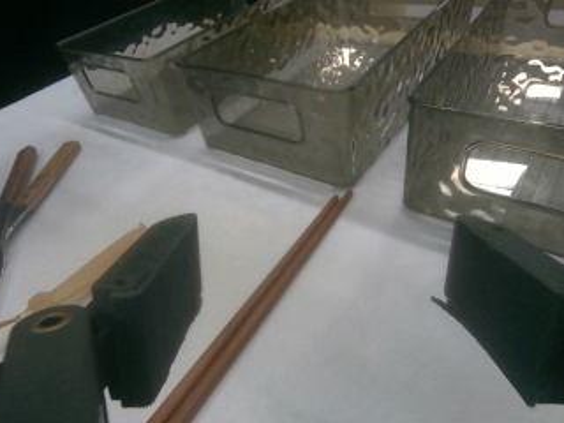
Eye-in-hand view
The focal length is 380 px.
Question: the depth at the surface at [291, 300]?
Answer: 21.4 cm

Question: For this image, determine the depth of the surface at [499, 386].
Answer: 16.5 cm

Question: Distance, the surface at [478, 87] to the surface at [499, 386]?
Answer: 27.3 cm

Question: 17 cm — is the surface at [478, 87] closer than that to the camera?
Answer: No

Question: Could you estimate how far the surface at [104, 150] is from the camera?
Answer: 37.2 cm

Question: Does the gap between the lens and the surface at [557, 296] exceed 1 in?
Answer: Yes

